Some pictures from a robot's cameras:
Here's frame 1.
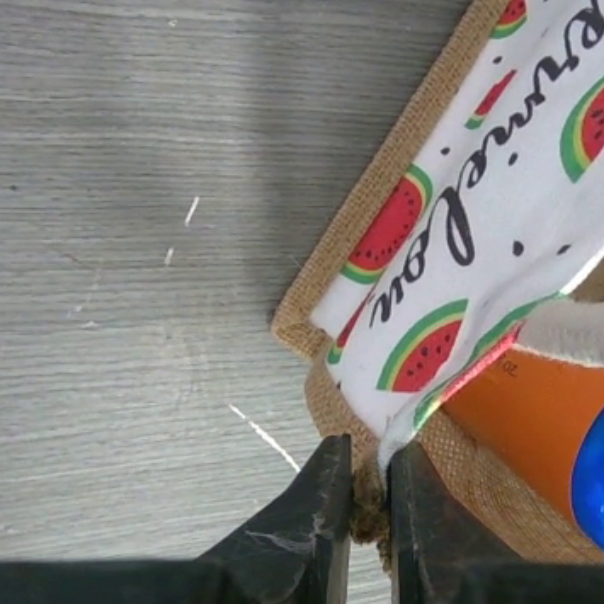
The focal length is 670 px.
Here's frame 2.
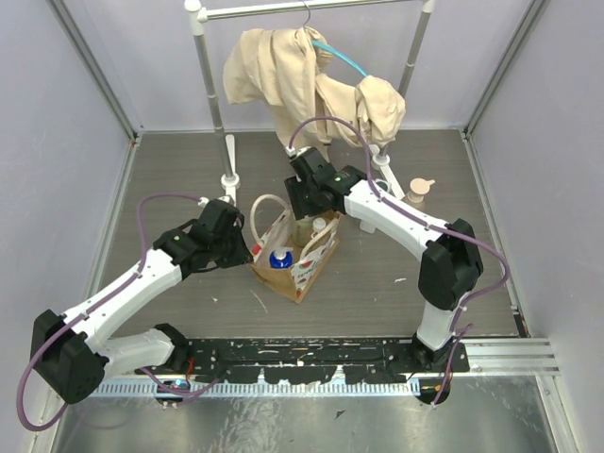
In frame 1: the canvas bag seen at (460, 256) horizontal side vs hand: Right.
